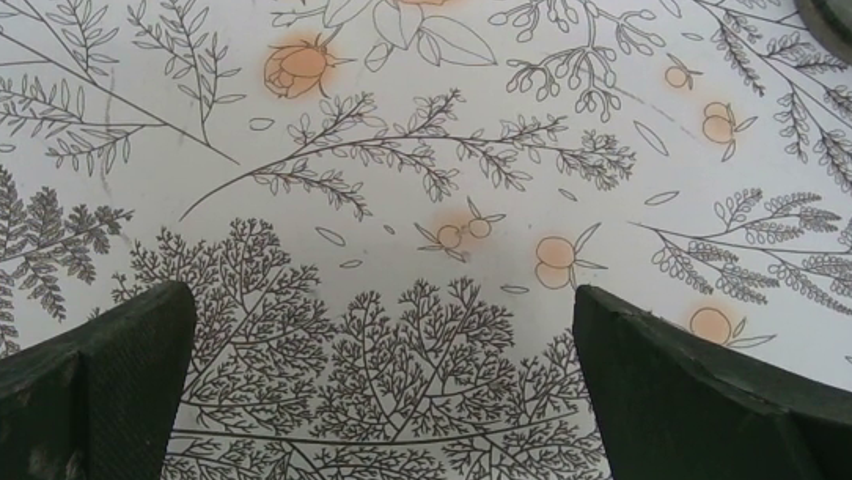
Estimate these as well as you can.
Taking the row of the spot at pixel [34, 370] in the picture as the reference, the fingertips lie above it.
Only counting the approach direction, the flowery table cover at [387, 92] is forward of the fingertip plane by 6.5 centimeters.
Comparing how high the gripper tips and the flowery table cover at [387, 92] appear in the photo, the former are lower.
